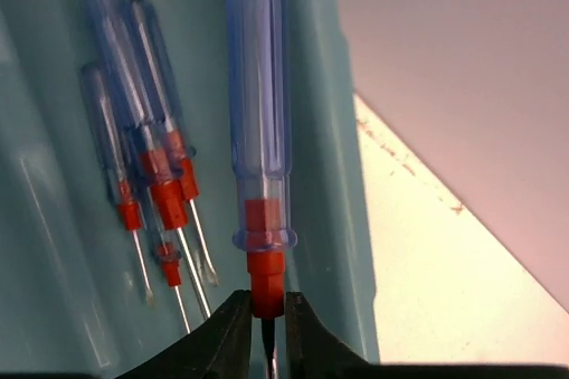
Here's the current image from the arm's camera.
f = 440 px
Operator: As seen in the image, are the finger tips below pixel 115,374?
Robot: No.
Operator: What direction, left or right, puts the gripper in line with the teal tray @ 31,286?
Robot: From what I can see, left.
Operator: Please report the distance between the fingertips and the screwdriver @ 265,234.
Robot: approx 2.9 centimetres
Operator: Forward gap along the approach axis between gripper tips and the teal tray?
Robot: 3.1 centimetres or so.
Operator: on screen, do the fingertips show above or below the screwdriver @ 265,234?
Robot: The fingertips appear below the screwdriver @ 265,234 in the picture.
